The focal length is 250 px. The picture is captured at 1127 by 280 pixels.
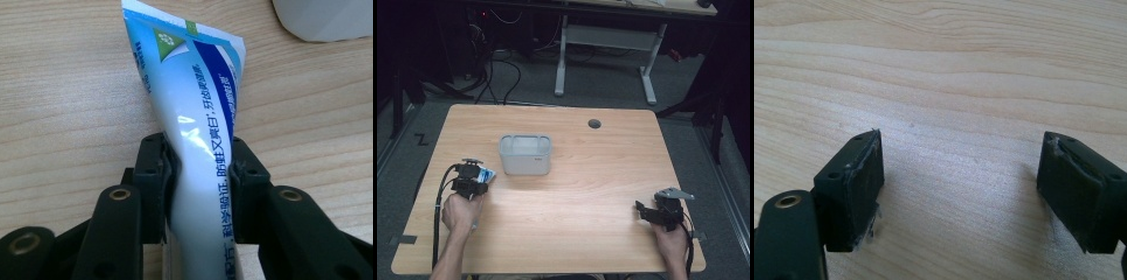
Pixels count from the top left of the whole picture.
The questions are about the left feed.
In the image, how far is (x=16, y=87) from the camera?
4.73 inches

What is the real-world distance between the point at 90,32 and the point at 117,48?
1.7 cm

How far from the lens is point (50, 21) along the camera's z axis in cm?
12.8

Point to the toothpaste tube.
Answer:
[198,117]

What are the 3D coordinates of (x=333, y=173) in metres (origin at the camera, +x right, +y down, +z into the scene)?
(0.070, 0.016, 0.126)

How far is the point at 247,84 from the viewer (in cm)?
13.0

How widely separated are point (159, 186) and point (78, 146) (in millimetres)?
62

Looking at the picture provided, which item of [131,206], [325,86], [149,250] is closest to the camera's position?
[131,206]

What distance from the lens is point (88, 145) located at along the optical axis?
0.118m

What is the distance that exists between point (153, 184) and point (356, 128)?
110mm

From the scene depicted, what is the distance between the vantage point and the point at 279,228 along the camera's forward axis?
64mm

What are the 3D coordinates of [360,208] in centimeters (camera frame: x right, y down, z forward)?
(8.1, 3.2, 12.4)

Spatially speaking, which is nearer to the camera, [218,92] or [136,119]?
[218,92]

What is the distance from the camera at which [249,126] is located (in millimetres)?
126

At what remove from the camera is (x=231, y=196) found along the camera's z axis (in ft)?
0.265

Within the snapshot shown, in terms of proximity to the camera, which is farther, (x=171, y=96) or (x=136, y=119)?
(x=136, y=119)

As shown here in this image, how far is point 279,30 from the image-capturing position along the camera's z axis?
0.137m

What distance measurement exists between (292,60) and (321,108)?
0.094ft
